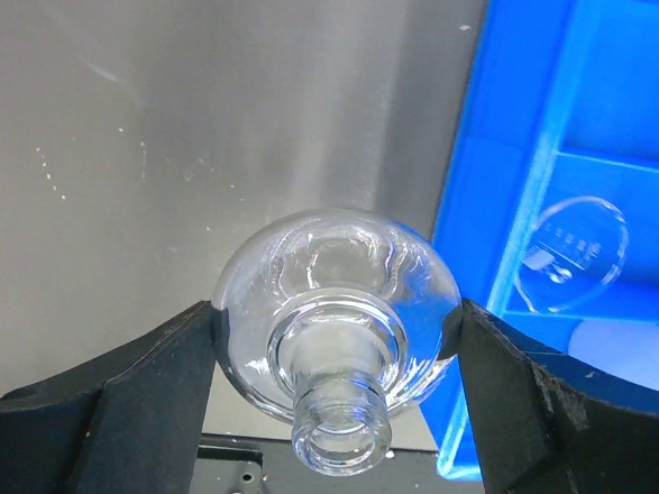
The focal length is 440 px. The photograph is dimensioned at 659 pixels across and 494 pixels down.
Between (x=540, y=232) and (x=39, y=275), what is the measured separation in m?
0.301

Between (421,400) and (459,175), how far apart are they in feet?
0.480

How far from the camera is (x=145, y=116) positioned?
0.226 m

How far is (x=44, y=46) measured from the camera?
0.686 ft

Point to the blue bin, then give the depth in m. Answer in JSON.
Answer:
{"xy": [597, 154], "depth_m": 0.249}

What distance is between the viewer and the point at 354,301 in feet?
0.402

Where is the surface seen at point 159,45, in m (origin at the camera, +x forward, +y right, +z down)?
(0.216, -0.083, -0.099)

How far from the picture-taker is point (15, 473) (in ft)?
0.192

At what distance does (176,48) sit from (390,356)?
18.4 cm

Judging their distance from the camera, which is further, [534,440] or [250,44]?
[250,44]

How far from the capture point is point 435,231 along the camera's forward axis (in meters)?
0.267

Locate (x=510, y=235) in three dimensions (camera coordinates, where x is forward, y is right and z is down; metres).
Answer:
(0.184, 0.076, -0.005)

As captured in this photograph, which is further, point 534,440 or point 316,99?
point 316,99

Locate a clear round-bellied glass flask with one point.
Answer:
(333, 311)

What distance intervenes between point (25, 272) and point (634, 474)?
0.284 metres

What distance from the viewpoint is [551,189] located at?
10.47 inches

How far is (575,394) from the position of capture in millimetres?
71

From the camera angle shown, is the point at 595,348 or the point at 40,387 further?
the point at 595,348

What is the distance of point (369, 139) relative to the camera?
0.807 feet
